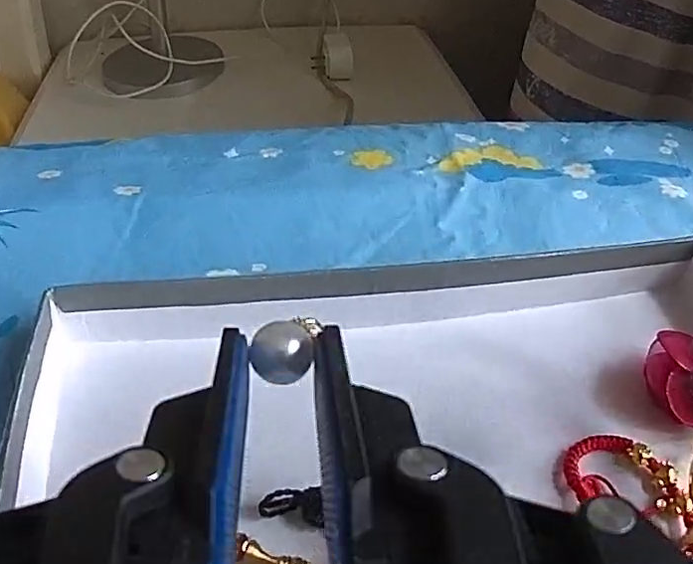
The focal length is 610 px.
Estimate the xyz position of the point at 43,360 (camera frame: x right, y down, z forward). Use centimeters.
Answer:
(-10.8, 3.1, 20.1)

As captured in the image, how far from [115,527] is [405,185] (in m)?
0.271

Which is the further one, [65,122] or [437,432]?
[65,122]

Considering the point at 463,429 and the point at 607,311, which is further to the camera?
the point at 607,311

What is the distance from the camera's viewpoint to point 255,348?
0.125m

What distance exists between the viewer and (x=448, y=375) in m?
0.239

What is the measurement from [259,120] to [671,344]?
498 millimetres

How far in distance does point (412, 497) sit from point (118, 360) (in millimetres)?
180

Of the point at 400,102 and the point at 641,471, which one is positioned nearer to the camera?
the point at 641,471

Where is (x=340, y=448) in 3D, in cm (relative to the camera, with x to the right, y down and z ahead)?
(-0.1, 2.4, 8.5)

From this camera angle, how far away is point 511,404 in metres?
0.231

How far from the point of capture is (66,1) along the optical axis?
70.8 cm

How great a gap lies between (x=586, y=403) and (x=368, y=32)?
68.1 centimetres

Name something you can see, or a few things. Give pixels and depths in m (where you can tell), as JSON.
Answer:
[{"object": "red cord bracelet", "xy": [613, 464]}, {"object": "white tray", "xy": [485, 286], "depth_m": 0.251}, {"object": "grey pearl", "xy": [279, 355], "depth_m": 0.124}, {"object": "white nightstand", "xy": [255, 84], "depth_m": 0.676}, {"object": "black cord", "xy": [288, 503]}]

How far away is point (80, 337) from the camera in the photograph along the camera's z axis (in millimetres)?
225

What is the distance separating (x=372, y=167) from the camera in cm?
32.3

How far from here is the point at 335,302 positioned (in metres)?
0.242

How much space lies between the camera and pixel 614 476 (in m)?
0.208
